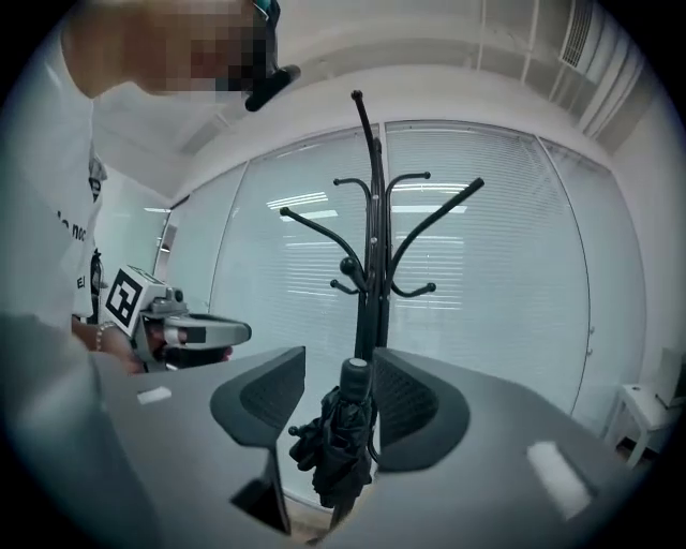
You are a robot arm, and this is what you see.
**Question:** How far does the camera sit from the spot at (194,308) in inches?
**Answer:** 41.1

**Question:** Q: distance between the spot at (418,207) and the spot at (443,264) in inches?
**Answer:** 11.5

**Question:** farther from camera: the spot at (417,128) than the spot at (418,207)?
**Answer:** Yes

**Question:** Tell me the distance from the viewpoint to the spot at (464,276). [inches]
**Answer:** 22.8

**Question:** depth check: the spot at (443,264) vs the spot at (203,308), which is farther
**Answer:** spot at (203,308)

